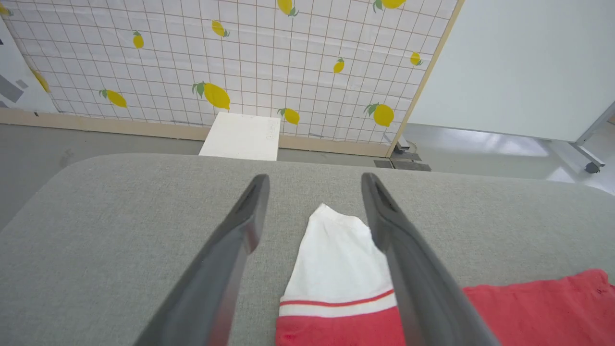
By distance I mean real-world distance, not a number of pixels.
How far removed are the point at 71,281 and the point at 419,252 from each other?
0.315m

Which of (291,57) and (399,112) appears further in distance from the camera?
(399,112)

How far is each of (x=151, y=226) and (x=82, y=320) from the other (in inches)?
4.02

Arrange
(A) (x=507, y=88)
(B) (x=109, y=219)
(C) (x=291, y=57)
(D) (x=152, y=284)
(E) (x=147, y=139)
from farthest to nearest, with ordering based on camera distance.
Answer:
(A) (x=507, y=88) > (E) (x=147, y=139) > (C) (x=291, y=57) > (B) (x=109, y=219) > (D) (x=152, y=284)

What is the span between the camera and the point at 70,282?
0.708 feet

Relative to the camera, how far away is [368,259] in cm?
26.3

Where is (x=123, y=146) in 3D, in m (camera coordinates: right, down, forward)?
(-0.684, -0.065, 0.862)

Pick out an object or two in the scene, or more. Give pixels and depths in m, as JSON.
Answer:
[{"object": "lemon-print screen", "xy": [240, 63], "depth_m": 0.722}]

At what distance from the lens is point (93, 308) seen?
0.662ft

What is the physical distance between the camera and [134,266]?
233mm

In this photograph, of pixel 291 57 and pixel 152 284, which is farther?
pixel 291 57

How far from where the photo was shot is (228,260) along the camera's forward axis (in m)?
0.071

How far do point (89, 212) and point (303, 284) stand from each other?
0.274 meters

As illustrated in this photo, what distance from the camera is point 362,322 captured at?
21.6cm

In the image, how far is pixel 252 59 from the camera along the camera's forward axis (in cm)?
71.5

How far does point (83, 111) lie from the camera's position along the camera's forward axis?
81.2cm

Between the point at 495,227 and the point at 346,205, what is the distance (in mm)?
221

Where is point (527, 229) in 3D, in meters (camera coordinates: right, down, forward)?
(0.330, 0.098, 0.334)
